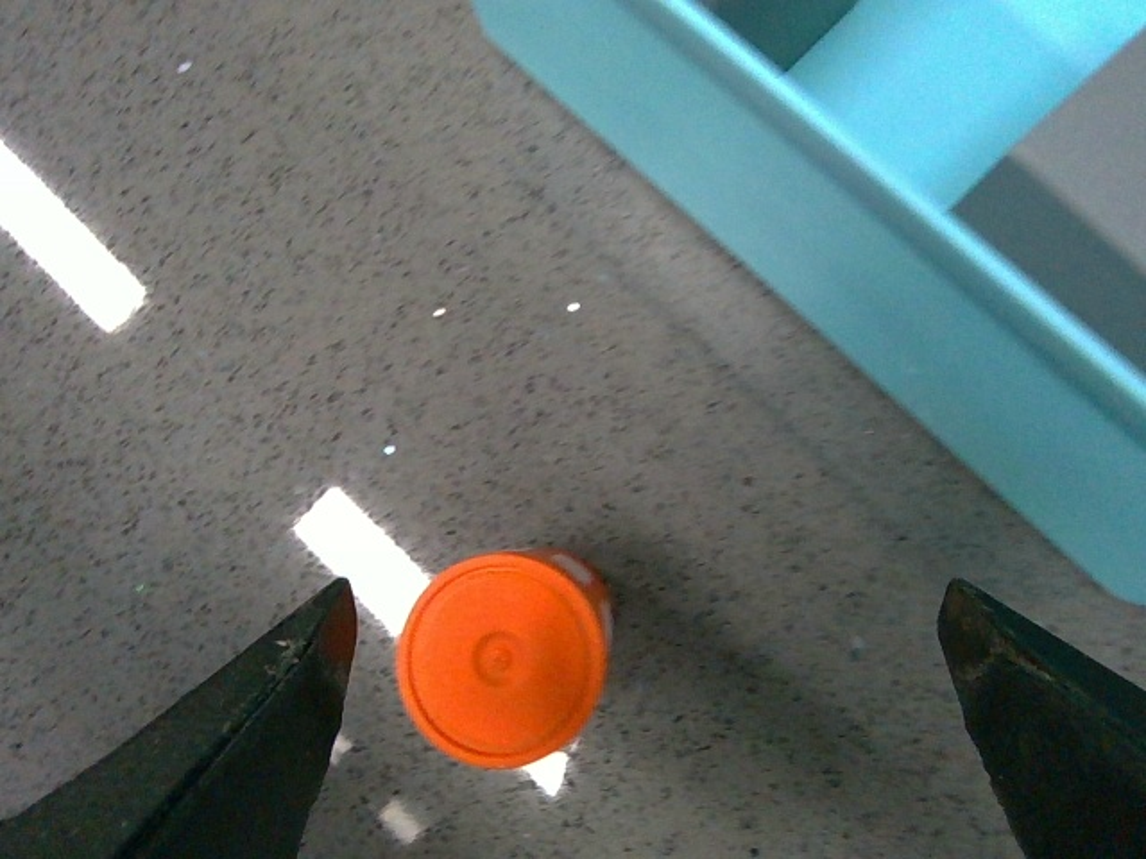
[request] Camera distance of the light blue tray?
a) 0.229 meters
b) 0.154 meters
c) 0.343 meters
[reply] b)
